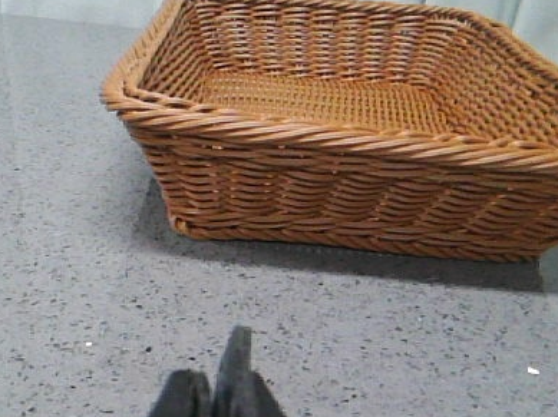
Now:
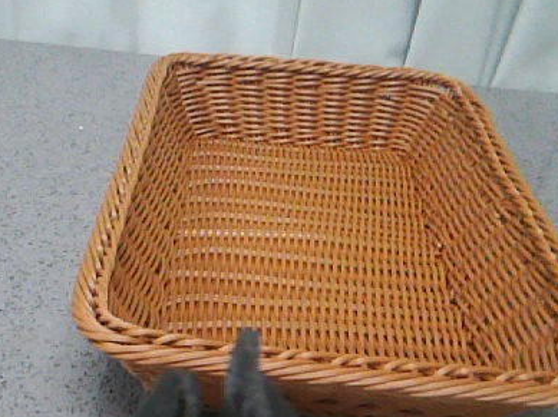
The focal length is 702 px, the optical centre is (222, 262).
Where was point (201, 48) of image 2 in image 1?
hidden
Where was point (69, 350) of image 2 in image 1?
[90, 197]
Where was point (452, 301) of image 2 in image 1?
hidden
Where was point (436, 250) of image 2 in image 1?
hidden
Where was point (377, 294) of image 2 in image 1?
hidden
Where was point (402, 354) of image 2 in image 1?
hidden
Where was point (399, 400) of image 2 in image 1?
[446, 188]
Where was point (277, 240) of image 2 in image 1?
hidden
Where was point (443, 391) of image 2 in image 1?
[497, 158]
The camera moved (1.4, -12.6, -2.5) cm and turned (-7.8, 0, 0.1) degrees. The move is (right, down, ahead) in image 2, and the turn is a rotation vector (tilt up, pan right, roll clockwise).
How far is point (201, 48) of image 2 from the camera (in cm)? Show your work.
In image 1: hidden, so can't triangulate
Depth ≈ 73.4 cm
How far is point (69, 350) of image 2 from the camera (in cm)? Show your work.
In image 1: (90, 197)
Lens distortion: small
With the camera's turn undone = (90, 197) rotated by (7.8, 0, -0.1) degrees = (87, 99)
Parallax in y = 99 - 350 = -251 px
Pixels from centre = 99 - 262 = -163 px
Depth = (focal length × move down - pixels from centre × move ahead) / parallax = (702 × (-12.6) - (-163) × (-2.5)) / (-251) = (-8845.2 - 407.5) / (-251) = -9252.7 / (-251) = 36.9 cm
